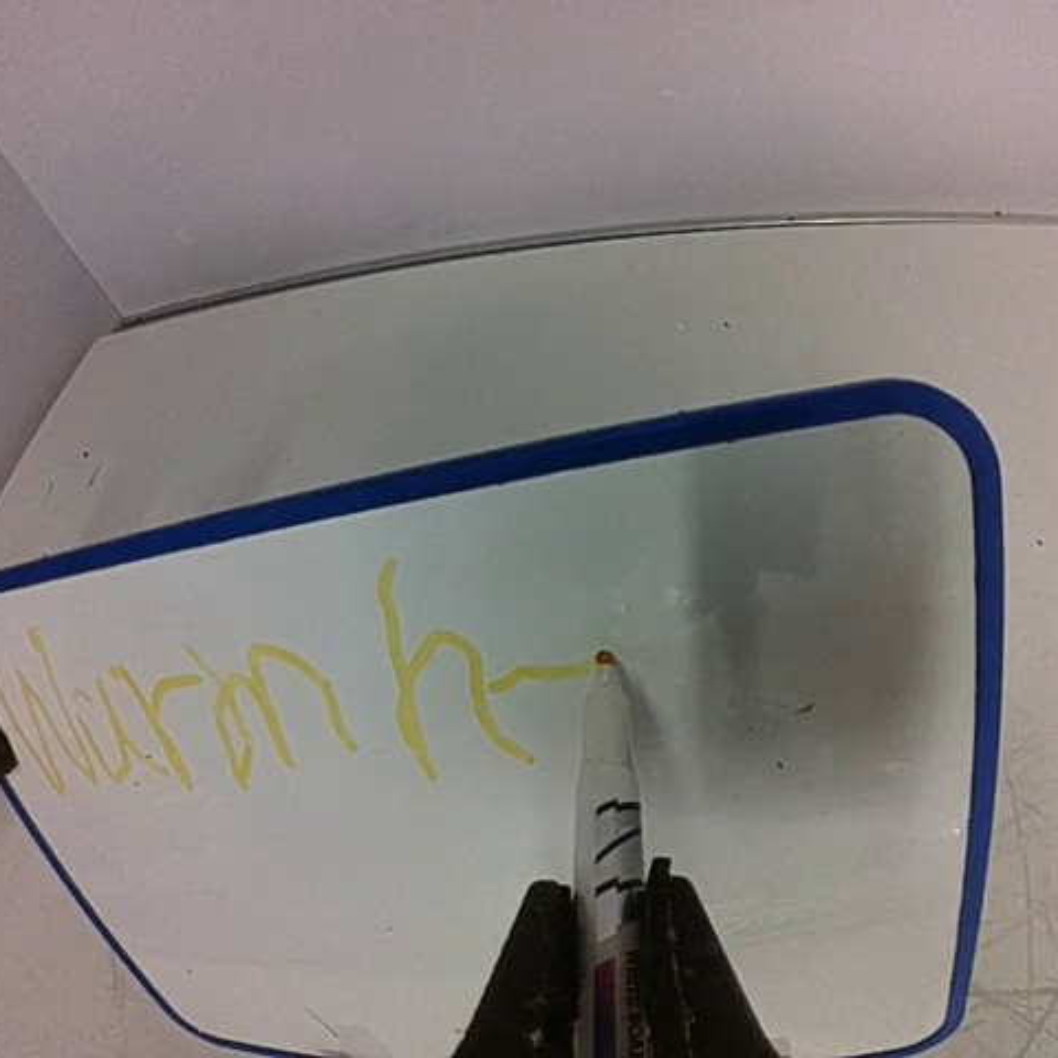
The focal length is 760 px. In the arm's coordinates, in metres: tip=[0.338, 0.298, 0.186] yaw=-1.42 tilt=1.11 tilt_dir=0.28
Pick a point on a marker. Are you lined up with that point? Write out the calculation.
Marker: pixel (609, 860)
Where the gripper would land if lowered vertically: (736, 966)
Gap right in the image ~ -0.001 m
Gap up in the image ~ 0.005 m
Image right, in the arm's axes = (cos(yaw), sin(yaw)) = (cos(-1.42), sin(-1.42)) = (0.150, -0.989)
Image up, in the arm's axes = (-sin(yaw), cos(yaw)) = (0.989, 0.150)
Move = gap right * image right + gap up * image up = -0.001 * (0.150, -0.989) + 0.005 * (0.989, 0.150) = (0.005, 0.002) m
Target = tip + move = (0.338, 0.298) + (0.005, 0.002) = (0.343, 0.300) m
Distance to move = sqrt(0.005**2 + 0.002**2) = 0.005 m
Lined up (within 0.02 m)? 0.005 < 0.02, so yes
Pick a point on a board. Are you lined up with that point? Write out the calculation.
Board: pixel (292, 715)
Where the gripper would land if lowered vertically: (736, 966)
Gap right in the image ~ -0.088 m
Gap up in the image ~ 0.048 m
Image right, in the arm's axes = (cos(yaw), sin(yaw)) = (cos(-1.42), sin(-1.42)) = (0.150, -0.989)
Image up, in the arm's axes = (-sin(yaw), cos(yaw)) = (0.989, 0.150)
Move = gap right * image right + gap up * image up = -0.088 * (0.150, -0.989) + 0.048 * (0.989, 0.150) = (0.034, 0.094) m
Target = tip + move = (0.338, 0.298) + (0.034, 0.094) = (0.372, 0.392) m
Distance to move = sqrt(0.034**2 + 0.094**2) = 0.100 m
Lined up (within 0.02 m)? 0.100 >= 0.02, so no
